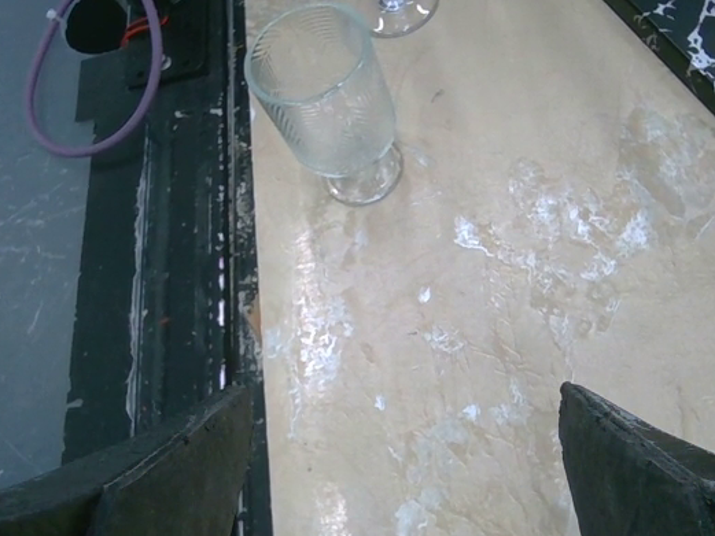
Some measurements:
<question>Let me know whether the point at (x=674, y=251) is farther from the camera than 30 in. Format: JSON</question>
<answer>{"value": false}</answer>
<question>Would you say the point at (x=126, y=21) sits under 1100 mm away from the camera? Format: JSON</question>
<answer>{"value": true}</answer>
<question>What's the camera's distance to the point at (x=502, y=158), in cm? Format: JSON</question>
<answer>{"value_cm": 38.8}</answer>
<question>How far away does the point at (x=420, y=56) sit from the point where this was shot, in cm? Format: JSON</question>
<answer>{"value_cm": 43.9}</answer>
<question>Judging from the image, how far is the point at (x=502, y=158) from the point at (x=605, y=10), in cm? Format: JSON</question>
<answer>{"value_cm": 13.7}</answer>
